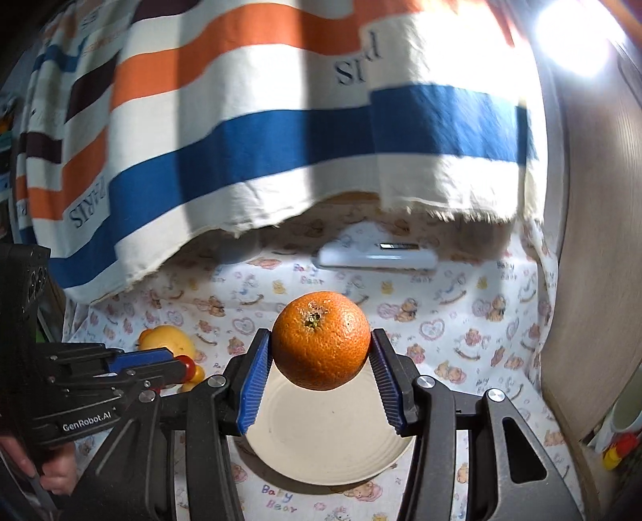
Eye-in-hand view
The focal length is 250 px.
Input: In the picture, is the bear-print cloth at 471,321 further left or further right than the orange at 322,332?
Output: Right
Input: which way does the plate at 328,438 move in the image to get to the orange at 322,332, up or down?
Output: Up
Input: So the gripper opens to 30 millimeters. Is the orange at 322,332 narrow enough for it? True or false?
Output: False
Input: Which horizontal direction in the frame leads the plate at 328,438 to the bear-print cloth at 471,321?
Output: Right
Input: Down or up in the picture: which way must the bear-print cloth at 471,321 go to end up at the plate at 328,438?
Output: Down
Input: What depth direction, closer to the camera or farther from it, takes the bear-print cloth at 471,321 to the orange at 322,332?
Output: Closer
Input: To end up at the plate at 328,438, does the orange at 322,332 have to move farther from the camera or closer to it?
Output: Farther
